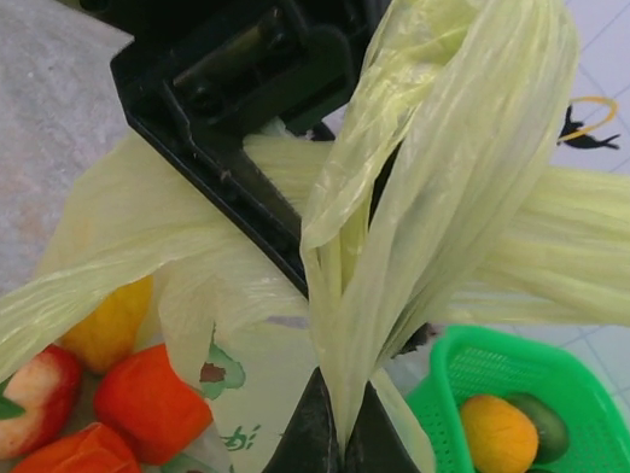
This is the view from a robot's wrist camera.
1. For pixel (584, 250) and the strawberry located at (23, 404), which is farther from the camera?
The strawberry located at (23, 404)
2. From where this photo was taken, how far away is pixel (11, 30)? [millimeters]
Approximately 479 millimeters
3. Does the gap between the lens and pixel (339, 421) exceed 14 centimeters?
No
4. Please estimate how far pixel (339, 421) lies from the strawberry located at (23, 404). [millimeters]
Approximately 262 millimeters
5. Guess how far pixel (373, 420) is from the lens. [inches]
Approximately 2.7 inches
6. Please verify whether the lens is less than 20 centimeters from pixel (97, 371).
No
